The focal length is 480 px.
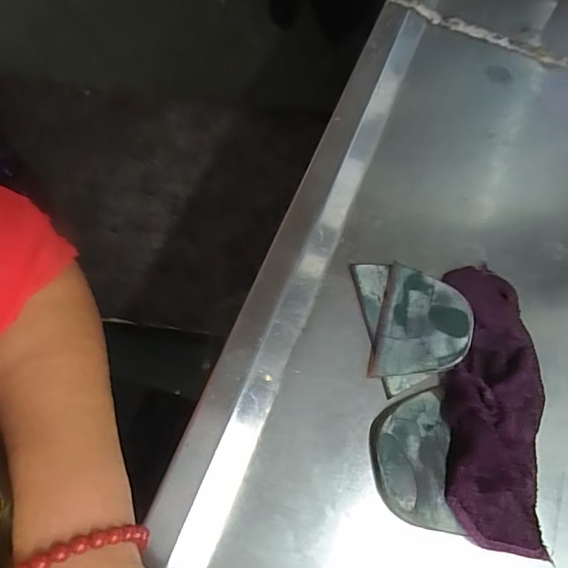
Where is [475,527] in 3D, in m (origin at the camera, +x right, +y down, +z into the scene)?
(0.115, 0.148, 0.276)

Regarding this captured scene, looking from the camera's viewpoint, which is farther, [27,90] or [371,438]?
[27,90]

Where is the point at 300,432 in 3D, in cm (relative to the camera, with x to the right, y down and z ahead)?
(1.1, 9.7, 30.2)

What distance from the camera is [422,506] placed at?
11.00 inches

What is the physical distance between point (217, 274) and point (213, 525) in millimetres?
776

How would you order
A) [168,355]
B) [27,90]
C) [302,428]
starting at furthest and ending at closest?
[27,90]
[168,355]
[302,428]

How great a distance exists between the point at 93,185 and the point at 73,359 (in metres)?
0.959

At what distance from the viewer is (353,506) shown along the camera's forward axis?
0.931ft

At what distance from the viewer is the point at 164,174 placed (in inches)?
44.26

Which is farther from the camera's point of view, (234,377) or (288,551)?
(234,377)

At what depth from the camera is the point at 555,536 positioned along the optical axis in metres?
0.283

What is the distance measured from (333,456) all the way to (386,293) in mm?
120

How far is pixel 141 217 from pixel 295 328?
83.7cm

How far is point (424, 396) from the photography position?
31.1 centimetres

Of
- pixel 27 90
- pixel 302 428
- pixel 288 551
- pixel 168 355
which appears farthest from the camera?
pixel 27 90

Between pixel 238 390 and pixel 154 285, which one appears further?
pixel 154 285

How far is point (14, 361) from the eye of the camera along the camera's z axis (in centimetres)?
26.6

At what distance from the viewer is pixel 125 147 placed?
115.5 cm

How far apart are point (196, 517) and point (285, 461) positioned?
62 millimetres

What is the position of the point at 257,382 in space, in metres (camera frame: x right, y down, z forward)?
(-0.018, 0.066, 0.311)

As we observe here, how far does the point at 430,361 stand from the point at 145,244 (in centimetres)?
85.6

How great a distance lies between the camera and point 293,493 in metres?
0.286

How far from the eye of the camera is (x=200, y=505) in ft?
0.914
